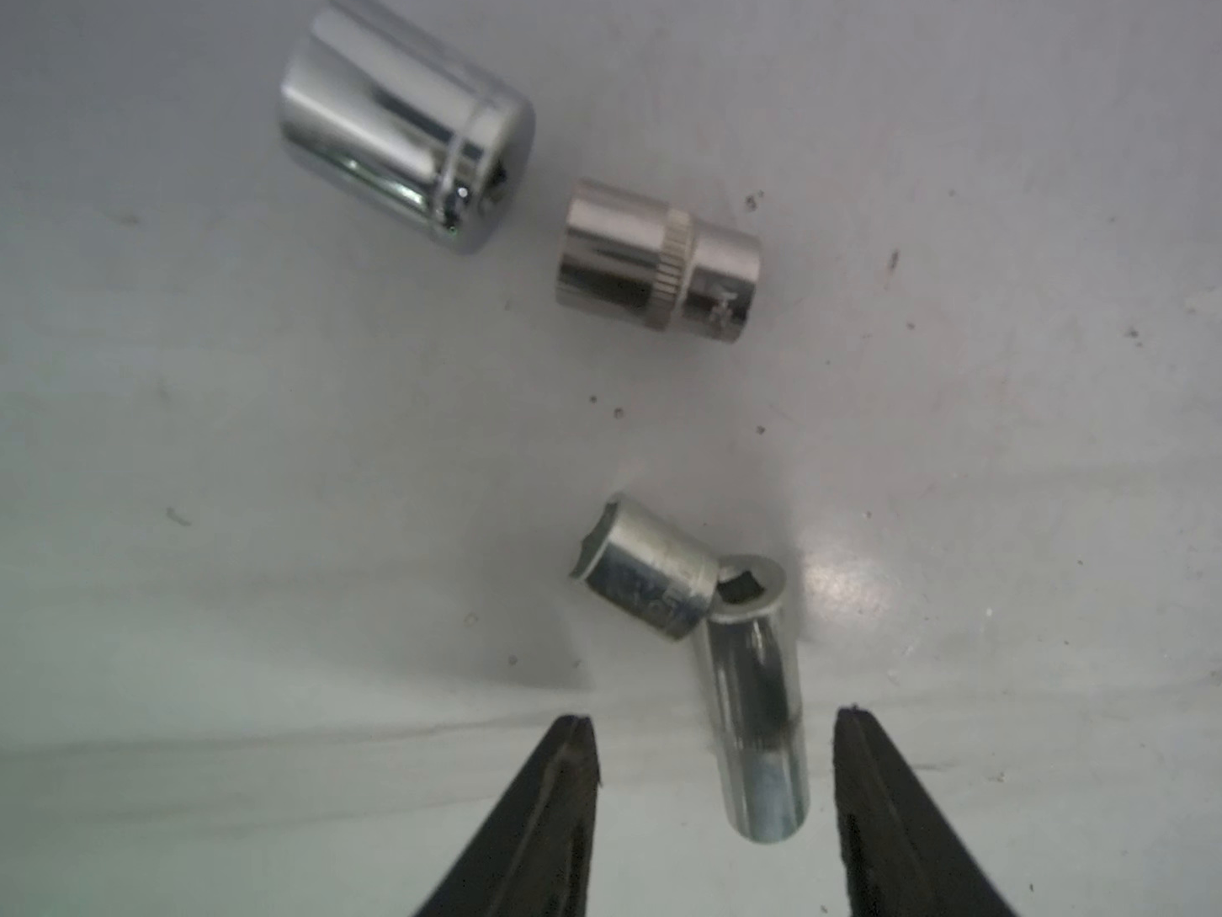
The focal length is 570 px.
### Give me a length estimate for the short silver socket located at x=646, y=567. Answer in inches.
Around 0.9 inches.

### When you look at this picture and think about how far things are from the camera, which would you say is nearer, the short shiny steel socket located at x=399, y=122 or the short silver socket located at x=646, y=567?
The short shiny steel socket.

